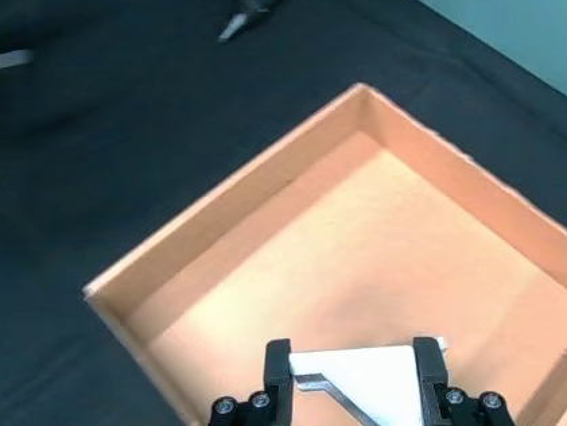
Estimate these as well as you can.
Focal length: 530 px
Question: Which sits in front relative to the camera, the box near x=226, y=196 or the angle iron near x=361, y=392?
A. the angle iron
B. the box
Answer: A. the angle iron

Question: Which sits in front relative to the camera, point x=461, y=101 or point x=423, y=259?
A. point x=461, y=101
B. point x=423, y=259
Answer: B. point x=423, y=259

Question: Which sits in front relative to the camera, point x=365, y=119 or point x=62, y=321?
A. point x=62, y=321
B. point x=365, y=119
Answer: A. point x=62, y=321

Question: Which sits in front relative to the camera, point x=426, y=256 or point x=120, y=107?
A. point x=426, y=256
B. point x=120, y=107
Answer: A. point x=426, y=256

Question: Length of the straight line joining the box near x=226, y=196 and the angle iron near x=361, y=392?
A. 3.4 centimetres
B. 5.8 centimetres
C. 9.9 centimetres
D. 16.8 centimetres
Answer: D. 16.8 centimetres

